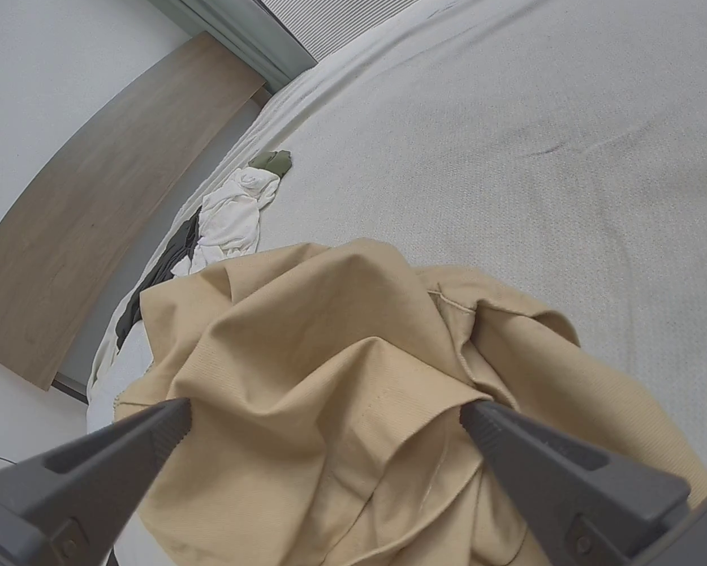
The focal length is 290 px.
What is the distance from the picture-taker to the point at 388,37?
1.842 feet

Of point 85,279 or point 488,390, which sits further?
point 85,279

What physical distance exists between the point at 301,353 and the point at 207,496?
69 millimetres

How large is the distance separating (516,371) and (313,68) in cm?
137.0

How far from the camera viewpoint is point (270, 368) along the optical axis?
10.6cm

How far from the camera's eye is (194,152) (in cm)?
92.9

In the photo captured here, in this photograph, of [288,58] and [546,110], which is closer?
[546,110]

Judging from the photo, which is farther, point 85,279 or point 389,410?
point 85,279

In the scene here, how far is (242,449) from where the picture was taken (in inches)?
3.87

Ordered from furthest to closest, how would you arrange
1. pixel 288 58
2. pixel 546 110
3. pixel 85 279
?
pixel 288 58 > pixel 85 279 > pixel 546 110

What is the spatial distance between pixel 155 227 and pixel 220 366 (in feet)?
3.328

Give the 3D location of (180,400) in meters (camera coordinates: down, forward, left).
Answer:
(0.042, 0.088, 0.059)

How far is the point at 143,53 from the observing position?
31.81 inches

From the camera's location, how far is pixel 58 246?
1.995ft

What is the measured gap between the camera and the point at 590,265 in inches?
4.42

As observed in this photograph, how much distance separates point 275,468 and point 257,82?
1488mm

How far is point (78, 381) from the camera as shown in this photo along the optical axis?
674 mm

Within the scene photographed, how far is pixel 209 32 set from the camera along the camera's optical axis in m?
0.927

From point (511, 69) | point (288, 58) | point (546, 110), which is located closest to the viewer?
point (546, 110)

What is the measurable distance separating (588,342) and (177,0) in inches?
64.39

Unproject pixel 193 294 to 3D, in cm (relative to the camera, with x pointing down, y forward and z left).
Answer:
(0.9, 17.1, 10.2)

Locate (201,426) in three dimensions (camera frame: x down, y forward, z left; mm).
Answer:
(54, 95, 55)

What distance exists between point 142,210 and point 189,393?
98.9 centimetres
